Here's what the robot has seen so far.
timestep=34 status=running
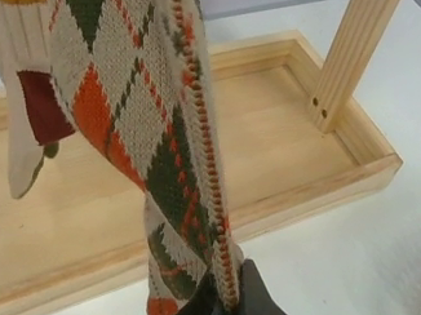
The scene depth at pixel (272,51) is 668 millimeters.
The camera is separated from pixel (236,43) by 644 millimeters.
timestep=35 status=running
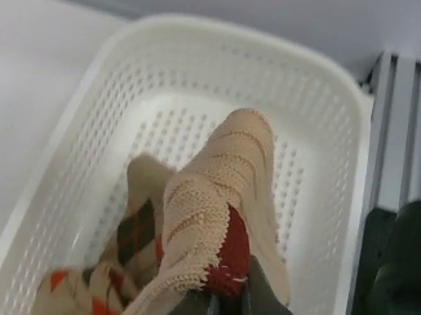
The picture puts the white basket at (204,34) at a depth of 471 millimeters.
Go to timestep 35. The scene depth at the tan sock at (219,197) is 130 millimeters.
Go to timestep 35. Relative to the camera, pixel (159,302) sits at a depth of 108 millimeters.
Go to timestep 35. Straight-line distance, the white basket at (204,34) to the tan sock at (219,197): 361 millimeters.
